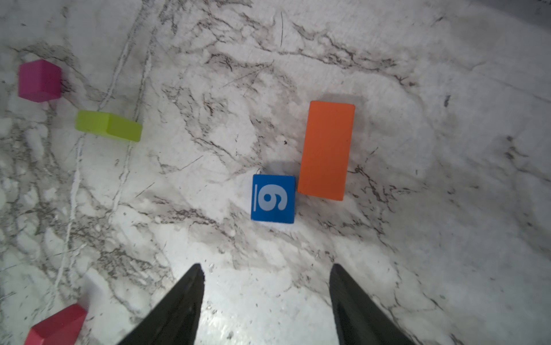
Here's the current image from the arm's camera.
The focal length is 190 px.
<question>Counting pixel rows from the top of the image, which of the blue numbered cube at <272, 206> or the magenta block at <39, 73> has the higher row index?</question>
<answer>the blue numbered cube</answer>
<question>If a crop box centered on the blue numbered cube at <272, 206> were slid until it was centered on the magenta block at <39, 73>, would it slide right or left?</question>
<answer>left</answer>
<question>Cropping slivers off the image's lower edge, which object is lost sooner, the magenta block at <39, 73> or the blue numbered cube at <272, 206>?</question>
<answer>the blue numbered cube</answer>
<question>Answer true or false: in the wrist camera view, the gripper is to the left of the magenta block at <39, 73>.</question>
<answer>false</answer>
